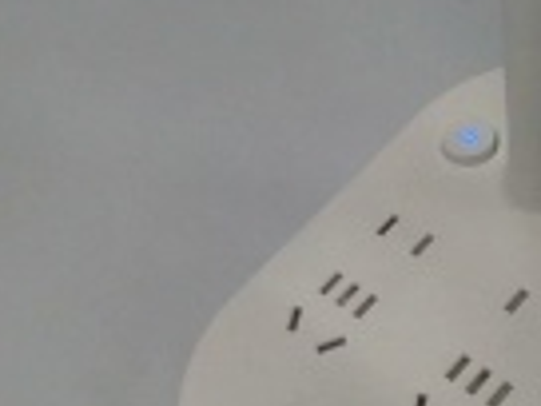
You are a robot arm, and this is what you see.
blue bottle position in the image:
no blue bottle in view
